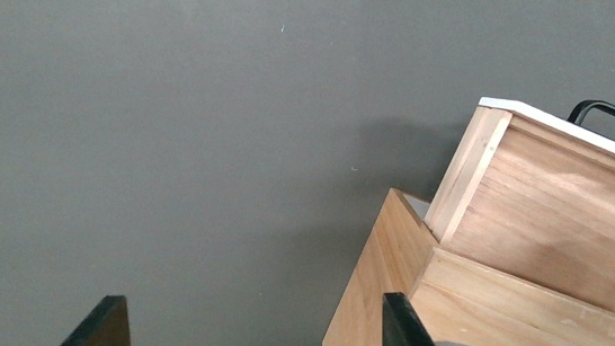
The axial distance from the jaws to the black bar handle is 0.25 metres.
The TCP must translate sideways to align with the black bar handle, by 0.31 metres right.
